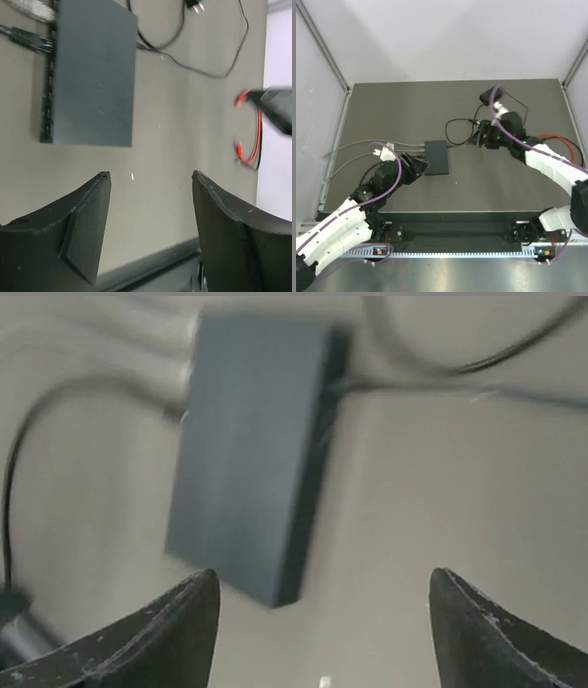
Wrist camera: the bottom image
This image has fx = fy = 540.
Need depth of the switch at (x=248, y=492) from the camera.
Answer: The depth is 304 mm.
